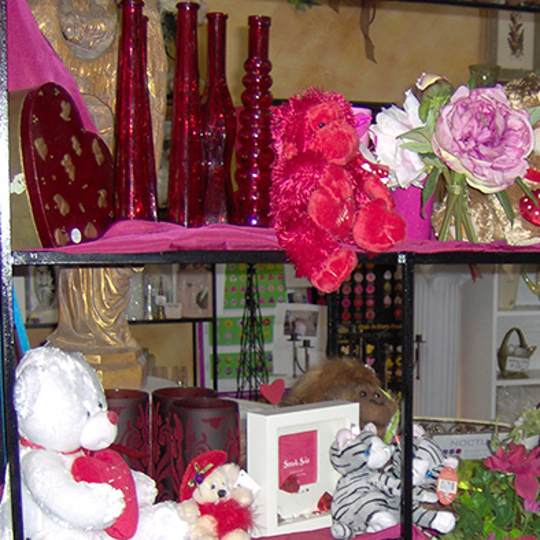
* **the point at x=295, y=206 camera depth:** 1.77 m
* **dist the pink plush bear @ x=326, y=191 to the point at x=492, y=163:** 0.24 m
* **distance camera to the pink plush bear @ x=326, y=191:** 1.77 m
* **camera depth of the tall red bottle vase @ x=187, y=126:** 1.85 m
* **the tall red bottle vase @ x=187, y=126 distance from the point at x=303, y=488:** 0.52 m
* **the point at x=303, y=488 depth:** 1.98 m
